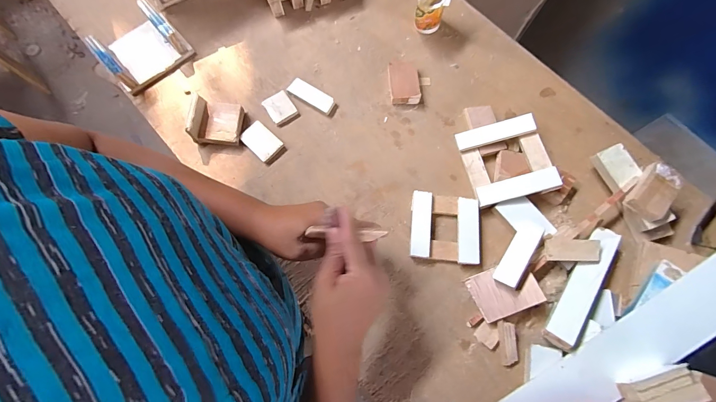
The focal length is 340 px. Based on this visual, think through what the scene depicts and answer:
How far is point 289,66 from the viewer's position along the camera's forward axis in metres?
0.549

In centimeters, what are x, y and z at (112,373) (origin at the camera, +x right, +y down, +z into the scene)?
(-12.9, 9.1, 17.8)

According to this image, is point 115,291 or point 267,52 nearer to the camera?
point 115,291

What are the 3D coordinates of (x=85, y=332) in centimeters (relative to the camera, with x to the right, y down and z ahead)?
(-14.6, 7.0, 18.1)

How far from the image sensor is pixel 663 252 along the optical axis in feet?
1.401

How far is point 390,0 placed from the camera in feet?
1.906

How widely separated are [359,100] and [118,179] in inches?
13.98

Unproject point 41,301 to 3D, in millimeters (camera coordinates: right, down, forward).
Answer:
(-163, 52, 174)

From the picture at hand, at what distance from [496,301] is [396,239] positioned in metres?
0.149

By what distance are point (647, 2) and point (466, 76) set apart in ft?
1.435

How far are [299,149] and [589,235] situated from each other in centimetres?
41.6

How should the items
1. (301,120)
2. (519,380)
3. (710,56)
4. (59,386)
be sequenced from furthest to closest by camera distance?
(710,56)
(301,120)
(519,380)
(59,386)

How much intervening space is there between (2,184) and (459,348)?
18.01 inches

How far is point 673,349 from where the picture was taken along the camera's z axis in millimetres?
383

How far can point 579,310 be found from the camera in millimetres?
407

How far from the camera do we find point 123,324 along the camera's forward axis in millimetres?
199

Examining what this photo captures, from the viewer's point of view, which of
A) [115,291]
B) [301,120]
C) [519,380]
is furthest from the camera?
[301,120]

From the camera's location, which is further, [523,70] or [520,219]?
[523,70]

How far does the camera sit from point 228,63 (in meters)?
0.550

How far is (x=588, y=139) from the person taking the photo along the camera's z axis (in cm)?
50.3

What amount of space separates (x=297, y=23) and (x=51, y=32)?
1.573 m

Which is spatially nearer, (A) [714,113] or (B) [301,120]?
(B) [301,120]

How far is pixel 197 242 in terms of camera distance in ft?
0.931
